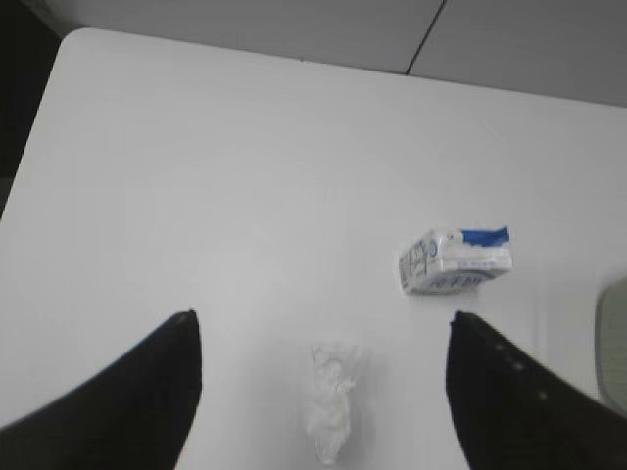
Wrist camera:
Ranking the crumpled tissue at (333, 411) and point (532, 291) by distance from the camera, which comes out farther? Answer: Point (532, 291).
the depth at point (461, 70)? Round it. Answer: 53 cm.
What distance separates point (194, 406) from the crumpled tissue at (333, 411)? Round it. Answer: 33 cm.
How much is the distance from point (532, 291) to point (467, 329)? Round it. Answer: 43 cm.
Please tell me the depth of point (194, 406) as seen from the camera. Round it. Answer: 12 cm.
Say the depth of point (88, 115). Round it. Answer: 50 cm.
Point (467, 329) is it farther from camera than point (410, 104)? Reply YES or NO. Answer: NO.
Say the depth of point (84, 211). Round it. Answer: 47 cm.
